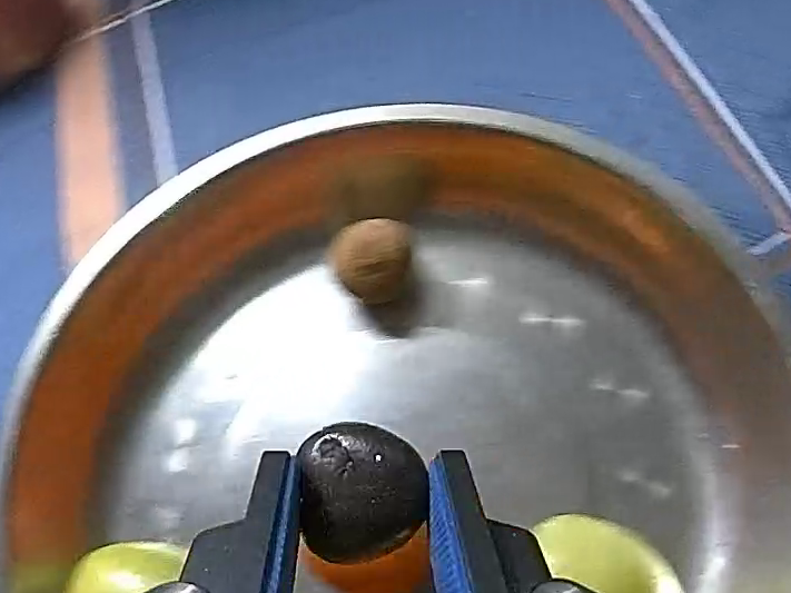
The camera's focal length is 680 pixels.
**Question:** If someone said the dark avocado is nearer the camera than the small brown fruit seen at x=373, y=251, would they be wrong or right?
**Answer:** right

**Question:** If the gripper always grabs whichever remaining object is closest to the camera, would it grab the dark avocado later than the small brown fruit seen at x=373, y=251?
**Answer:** no

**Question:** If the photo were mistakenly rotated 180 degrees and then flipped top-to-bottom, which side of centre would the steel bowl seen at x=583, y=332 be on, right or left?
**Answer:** left

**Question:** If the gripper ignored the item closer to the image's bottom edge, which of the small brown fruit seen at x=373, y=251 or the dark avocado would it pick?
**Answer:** the small brown fruit

